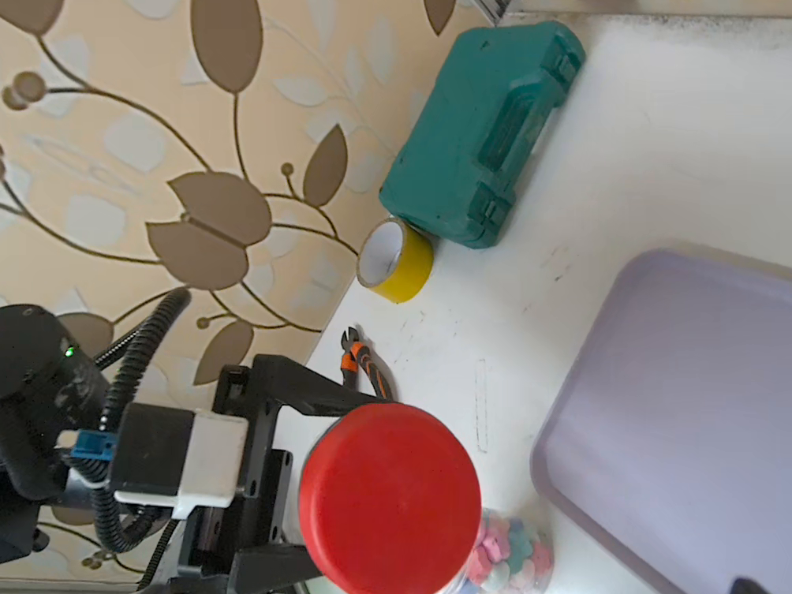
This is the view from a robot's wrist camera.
Question: Edge to edge, how wide is the red lid in mm?
Answer: 70mm

Question: Which is nearest the camera out of the yellow tape roll and the red lid?
Answer: the red lid

